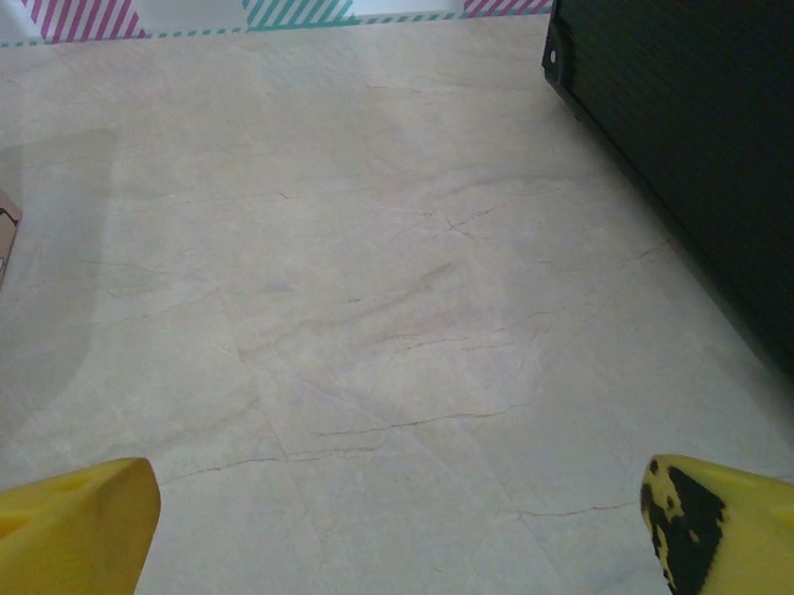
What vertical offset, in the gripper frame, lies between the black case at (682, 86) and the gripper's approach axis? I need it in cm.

up: 6.5 cm

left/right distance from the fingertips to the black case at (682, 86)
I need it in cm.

right: 10.3 cm

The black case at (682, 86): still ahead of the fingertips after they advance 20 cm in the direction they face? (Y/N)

N

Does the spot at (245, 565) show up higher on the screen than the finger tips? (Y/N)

N

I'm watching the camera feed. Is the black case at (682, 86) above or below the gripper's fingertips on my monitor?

above

